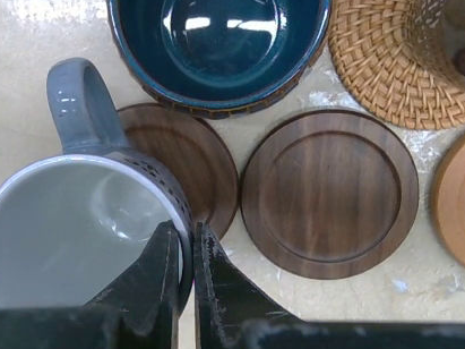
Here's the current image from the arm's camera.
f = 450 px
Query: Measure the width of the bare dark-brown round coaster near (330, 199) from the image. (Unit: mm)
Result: 87 mm.
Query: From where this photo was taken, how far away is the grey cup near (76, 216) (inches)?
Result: 6.7 in.
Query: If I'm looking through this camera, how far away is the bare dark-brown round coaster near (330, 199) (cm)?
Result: 22.7 cm.
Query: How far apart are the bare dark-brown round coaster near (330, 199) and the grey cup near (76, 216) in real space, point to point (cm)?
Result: 12.8 cm.
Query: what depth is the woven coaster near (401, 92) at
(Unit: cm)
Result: 21.1 cm.
